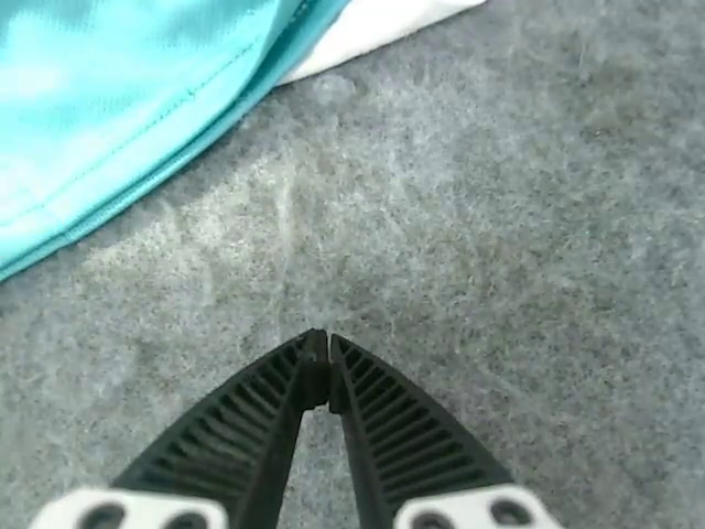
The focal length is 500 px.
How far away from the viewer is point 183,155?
142 millimetres

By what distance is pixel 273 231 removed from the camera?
0.141 metres

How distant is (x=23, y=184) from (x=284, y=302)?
0.271 ft

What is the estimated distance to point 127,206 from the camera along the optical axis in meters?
0.143

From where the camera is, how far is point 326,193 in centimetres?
14.2

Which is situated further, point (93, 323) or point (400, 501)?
point (93, 323)

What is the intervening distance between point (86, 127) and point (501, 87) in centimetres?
12.0

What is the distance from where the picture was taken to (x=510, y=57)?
0.470 ft

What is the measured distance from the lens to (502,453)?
133 millimetres

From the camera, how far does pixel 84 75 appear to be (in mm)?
143

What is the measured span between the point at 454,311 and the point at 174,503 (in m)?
0.087

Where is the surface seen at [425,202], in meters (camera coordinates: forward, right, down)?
(0.140, 0.018, -0.018)

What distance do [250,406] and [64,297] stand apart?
7.8 cm

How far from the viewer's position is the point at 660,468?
0.432 feet

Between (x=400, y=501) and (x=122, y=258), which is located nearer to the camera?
(x=400, y=501)

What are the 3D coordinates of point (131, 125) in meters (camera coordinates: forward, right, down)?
(0.143, -0.066, -0.040)

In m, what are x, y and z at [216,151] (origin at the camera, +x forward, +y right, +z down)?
(0.144, -0.043, -0.033)

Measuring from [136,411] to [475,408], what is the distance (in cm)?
9.3

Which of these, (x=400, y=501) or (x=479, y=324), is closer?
(x=400, y=501)

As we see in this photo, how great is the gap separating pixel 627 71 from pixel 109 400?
172 millimetres

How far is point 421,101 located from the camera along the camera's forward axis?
143 mm
